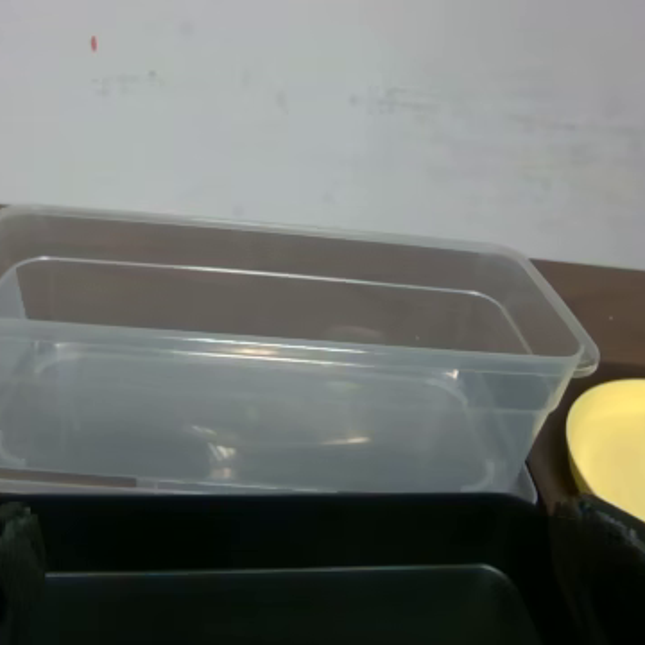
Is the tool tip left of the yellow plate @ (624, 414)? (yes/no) yes
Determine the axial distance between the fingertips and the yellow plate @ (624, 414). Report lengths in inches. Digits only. 9.9
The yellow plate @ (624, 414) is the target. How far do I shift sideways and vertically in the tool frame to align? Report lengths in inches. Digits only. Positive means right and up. (8.8, -6.1)
